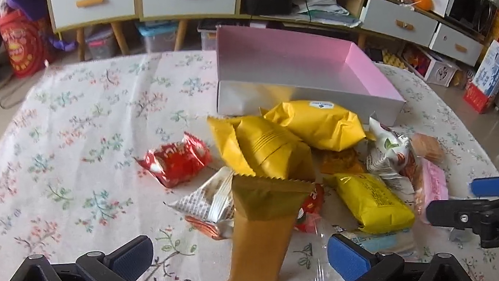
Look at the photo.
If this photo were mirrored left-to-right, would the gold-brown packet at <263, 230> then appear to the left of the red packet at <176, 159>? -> yes
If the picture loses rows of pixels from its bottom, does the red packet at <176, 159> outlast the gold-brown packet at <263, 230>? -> yes
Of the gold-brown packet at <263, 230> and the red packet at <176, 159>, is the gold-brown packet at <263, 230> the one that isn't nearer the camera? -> no
